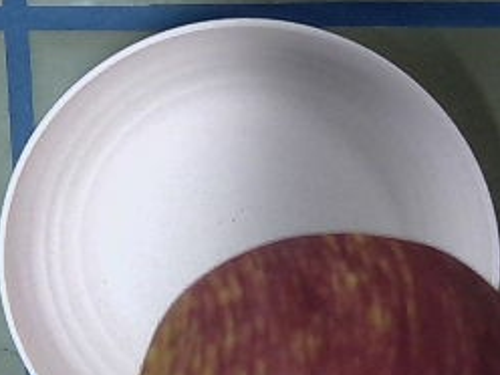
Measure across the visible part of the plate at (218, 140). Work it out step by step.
True size ≈ 19.0 cm
Edges: (0, 279), (446, 114)
Size in pixels = √((446 − 0)² + (279 − 114)²) = 476 px
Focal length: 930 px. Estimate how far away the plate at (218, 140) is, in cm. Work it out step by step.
Distance from the camera = focal length × true size ÷ size in pixels = 930 × 19.0 ÷ 476 = 37.1 cm
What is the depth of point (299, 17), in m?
0.380
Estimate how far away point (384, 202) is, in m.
0.389
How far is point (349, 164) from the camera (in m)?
0.387
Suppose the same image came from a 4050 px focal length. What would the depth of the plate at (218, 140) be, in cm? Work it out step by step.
Distance from the camera = focal length × true size ÷ size in pixels = 4050 × 19.0 ÷ 476 = 161.7 cm
